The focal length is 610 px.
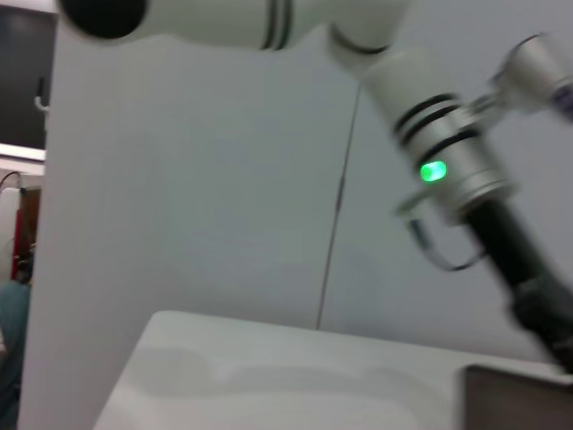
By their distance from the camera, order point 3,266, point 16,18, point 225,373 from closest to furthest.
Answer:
point 225,373
point 3,266
point 16,18

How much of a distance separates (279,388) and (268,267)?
0.737 ft

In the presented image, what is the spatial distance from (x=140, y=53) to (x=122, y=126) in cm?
8.8

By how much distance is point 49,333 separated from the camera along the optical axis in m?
0.77

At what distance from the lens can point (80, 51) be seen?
2.358 ft

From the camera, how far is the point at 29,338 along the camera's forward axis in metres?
0.77

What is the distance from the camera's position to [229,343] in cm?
67.2

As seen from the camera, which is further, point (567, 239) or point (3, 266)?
point (3, 266)

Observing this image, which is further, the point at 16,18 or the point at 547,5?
the point at 16,18

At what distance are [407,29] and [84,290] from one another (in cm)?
50.8

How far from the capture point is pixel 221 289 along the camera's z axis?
0.78 m

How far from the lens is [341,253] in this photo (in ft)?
2.58

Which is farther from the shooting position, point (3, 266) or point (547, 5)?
point (3, 266)

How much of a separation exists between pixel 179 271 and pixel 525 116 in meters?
0.48

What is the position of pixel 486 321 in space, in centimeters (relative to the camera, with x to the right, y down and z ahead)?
(26.5, 14.2, 82.2)

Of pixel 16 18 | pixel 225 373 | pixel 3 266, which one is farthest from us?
pixel 16 18

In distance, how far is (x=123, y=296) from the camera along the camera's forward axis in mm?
774

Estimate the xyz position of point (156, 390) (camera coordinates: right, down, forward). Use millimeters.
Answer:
(-110, 149, 524)

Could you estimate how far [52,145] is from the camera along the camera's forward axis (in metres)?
0.73

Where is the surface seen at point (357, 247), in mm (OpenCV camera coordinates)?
(91, 42, 787)

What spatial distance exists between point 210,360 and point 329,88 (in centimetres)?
35.1

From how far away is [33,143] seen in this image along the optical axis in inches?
188.62

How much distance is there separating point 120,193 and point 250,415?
352mm
